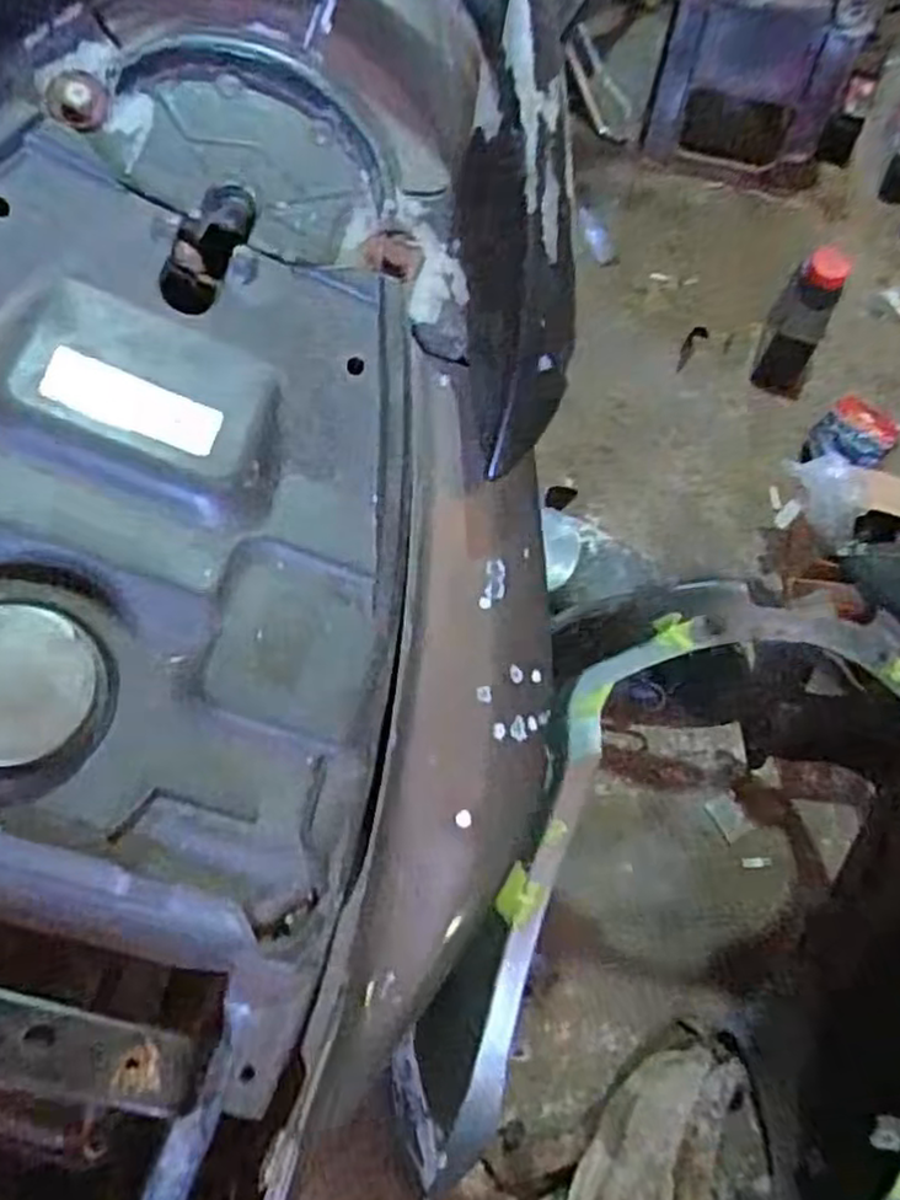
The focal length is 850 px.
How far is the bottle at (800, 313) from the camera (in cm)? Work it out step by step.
Endpoints: (832, 246), (768, 394)
Actual span ≈ 22.2 cm
Span in pixels = √((832 - 768)² + (394 - 246)²) = 161 px
Depth = focal length × actual span / span in pixels = 850 × 22.2 / 161 = 117.2 cm
